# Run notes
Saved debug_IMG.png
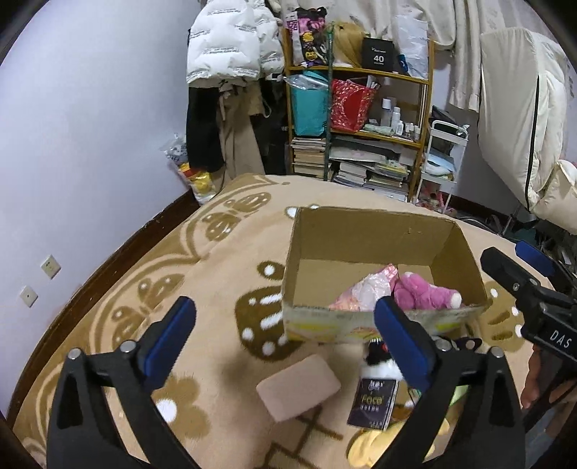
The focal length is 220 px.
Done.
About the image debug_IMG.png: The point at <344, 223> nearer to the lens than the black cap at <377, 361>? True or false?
False
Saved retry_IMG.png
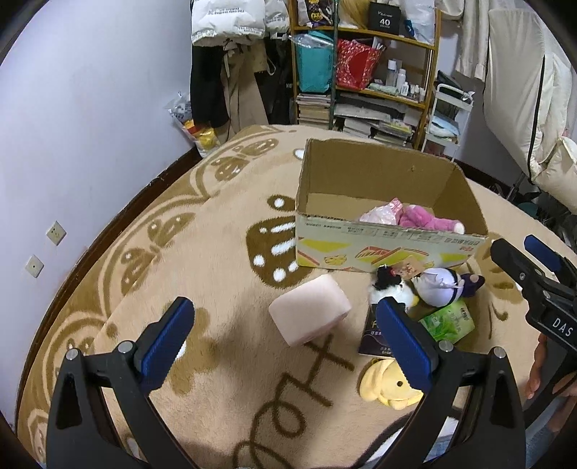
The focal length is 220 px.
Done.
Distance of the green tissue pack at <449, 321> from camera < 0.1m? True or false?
False
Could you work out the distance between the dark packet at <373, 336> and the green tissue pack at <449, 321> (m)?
0.105m
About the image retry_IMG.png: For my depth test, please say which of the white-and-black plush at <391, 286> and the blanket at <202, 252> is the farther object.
The blanket
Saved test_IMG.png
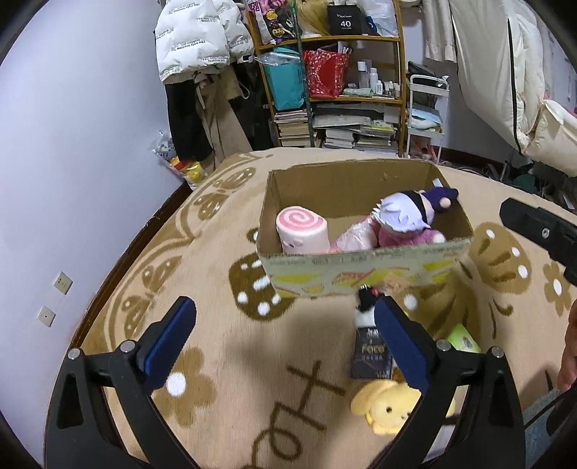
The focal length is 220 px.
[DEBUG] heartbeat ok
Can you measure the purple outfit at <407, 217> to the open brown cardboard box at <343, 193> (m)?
0.130m
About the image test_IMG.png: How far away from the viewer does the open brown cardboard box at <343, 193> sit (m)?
0.324m
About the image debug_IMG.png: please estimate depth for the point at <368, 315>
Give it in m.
0.186m
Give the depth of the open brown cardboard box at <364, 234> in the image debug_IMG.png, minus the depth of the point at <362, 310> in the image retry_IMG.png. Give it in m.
0.050m
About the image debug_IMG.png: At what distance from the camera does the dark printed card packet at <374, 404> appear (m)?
0.178m
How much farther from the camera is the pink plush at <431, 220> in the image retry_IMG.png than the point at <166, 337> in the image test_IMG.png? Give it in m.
0.175m
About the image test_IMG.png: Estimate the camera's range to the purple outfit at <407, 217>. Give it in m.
0.209m
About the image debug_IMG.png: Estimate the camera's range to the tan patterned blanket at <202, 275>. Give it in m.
0.349m
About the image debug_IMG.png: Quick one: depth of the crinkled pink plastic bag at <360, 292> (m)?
0.275m
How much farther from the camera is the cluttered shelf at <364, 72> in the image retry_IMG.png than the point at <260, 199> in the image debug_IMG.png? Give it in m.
0.249m
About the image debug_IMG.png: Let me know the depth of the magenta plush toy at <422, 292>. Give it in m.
0.235m
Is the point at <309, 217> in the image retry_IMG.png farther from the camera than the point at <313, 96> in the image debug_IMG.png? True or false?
False
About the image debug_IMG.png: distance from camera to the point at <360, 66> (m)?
0.779m
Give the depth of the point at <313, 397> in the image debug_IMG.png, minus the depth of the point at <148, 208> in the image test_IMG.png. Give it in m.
-0.911m
